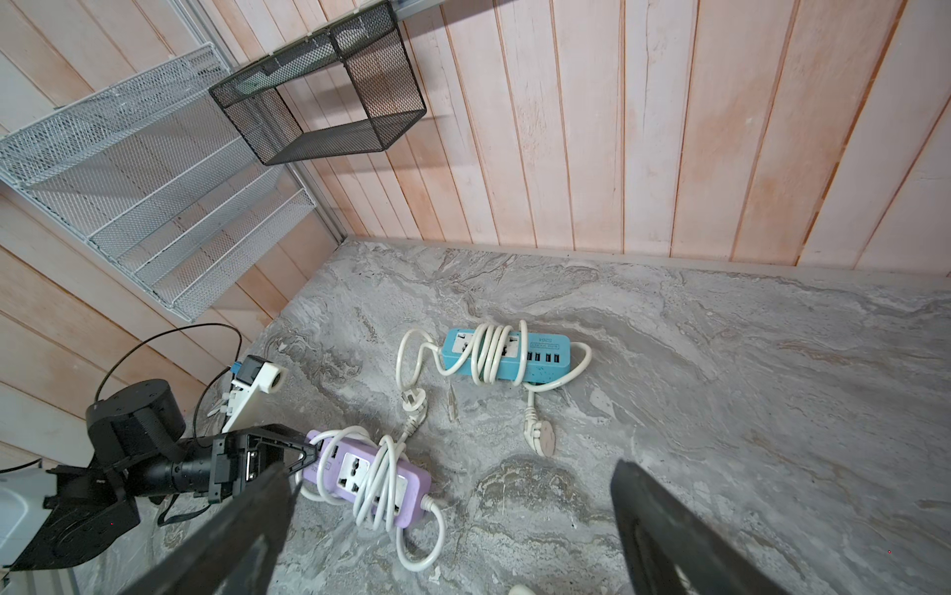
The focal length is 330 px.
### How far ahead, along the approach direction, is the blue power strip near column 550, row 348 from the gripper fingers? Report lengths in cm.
28.0

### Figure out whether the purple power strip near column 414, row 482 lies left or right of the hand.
left

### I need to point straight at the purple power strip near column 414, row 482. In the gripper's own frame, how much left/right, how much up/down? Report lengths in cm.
left: 4.8 and down: 24.9

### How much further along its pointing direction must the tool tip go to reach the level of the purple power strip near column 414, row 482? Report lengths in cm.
17.8

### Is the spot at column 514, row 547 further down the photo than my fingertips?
yes

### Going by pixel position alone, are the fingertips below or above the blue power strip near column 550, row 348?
below

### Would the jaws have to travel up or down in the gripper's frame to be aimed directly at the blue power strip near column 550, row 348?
down

